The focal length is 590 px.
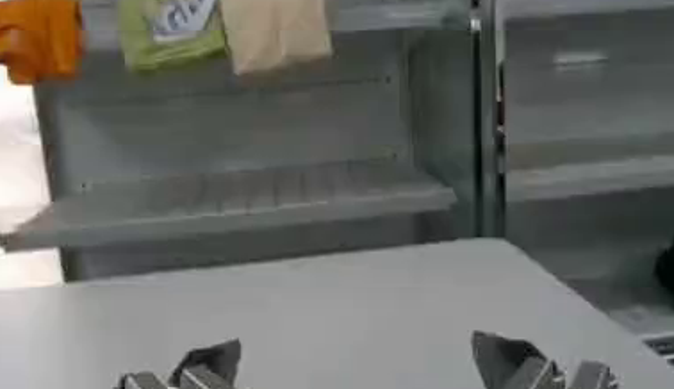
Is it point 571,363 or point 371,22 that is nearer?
point 571,363

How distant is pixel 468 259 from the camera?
0.61 m

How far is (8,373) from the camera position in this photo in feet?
1.45

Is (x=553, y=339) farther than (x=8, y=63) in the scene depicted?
No

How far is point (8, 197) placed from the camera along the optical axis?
1.69 m

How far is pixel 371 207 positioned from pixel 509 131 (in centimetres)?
55.8

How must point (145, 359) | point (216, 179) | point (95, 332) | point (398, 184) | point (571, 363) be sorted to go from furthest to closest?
point (216, 179)
point (398, 184)
point (95, 332)
point (145, 359)
point (571, 363)

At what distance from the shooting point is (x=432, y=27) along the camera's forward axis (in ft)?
3.86

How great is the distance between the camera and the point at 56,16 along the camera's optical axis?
108.4cm

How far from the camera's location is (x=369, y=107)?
5.007ft

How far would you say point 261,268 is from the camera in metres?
0.64

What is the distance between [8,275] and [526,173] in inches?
58.02

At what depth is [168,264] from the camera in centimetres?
152.4

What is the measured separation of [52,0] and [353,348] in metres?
0.96

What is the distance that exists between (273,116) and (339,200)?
1.362 feet

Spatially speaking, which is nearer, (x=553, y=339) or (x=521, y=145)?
(x=553, y=339)

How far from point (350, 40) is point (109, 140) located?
25.56 inches

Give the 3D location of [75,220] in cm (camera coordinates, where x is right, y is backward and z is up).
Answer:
(-53.4, -121.1, -5.4)

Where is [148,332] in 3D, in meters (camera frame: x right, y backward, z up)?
(-0.159, -0.495, -0.117)

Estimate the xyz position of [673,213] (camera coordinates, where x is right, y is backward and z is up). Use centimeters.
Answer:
(92.9, -160.9, -5.2)

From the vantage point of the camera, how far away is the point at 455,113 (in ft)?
3.90

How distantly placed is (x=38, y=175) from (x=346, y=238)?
2.935 ft

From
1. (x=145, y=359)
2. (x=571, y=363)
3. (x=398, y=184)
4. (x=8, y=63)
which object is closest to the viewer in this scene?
(x=571, y=363)
